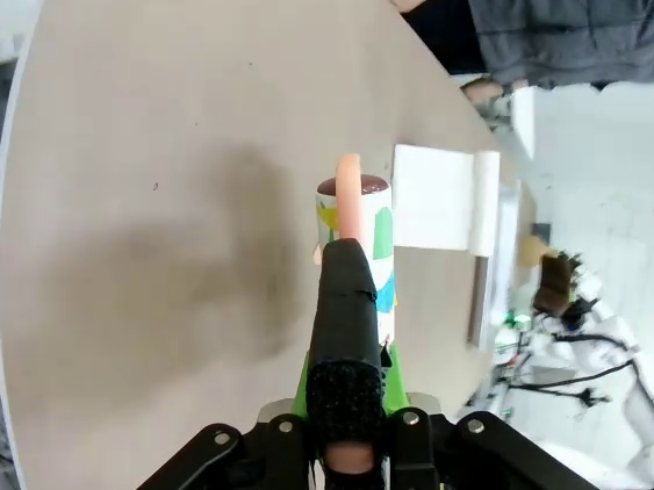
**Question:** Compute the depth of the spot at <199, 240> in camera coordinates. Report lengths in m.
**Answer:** 0.217 metres

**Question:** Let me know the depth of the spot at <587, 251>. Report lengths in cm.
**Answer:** 349.9 centimetres

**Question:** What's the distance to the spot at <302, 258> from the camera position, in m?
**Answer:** 0.298 metres

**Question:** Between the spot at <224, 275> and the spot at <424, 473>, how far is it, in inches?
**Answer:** 7.0 inches

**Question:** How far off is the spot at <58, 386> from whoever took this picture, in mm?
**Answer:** 151 millimetres

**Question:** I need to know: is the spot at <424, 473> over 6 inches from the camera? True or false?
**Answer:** False

